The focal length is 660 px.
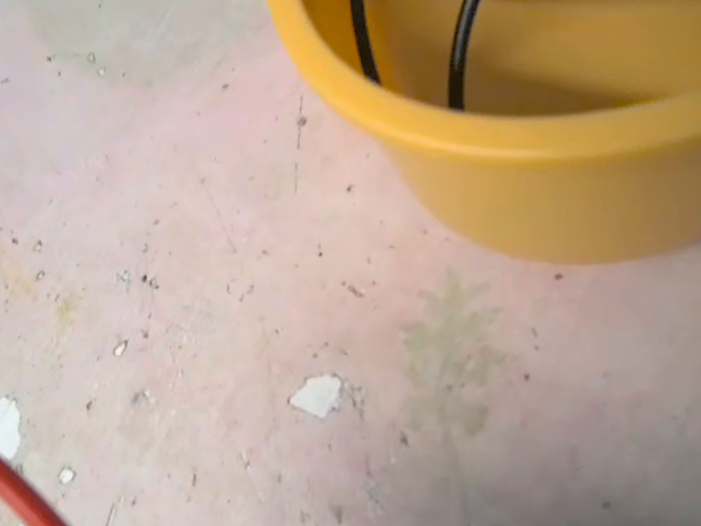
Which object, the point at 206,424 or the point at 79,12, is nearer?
the point at 206,424

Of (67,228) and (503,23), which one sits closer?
(503,23)

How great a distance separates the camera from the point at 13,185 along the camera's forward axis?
21.6cm

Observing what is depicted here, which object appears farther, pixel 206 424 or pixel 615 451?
pixel 206 424

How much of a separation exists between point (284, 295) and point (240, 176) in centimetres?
3.8

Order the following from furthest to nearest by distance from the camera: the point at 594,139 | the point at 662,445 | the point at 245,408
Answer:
the point at 245,408
the point at 662,445
the point at 594,139

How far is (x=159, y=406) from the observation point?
16.9 cm

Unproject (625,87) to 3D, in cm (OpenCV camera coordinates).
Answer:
(5.6, -3.5, 16.4)

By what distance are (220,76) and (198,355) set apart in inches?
3.34

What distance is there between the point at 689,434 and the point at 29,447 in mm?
156

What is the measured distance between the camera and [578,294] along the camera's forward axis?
0.505ft

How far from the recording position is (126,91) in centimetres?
21.6

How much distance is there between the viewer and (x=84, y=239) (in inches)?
7.76

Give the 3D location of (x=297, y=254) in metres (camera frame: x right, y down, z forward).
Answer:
(-0.015, -0.002, 0.175)

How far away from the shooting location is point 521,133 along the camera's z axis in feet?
0.314

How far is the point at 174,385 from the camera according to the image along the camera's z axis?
170mm

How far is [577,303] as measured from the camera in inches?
6.03

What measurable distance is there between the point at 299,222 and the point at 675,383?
8.6cm

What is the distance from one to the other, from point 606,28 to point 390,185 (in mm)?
56

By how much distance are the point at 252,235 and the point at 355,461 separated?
63mm

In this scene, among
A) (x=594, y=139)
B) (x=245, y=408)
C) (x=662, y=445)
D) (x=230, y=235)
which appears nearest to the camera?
(x=594, y=139)

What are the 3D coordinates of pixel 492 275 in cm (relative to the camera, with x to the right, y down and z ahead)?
(2.9, 0.3, 16.0)

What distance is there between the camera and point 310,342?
165 millimetres
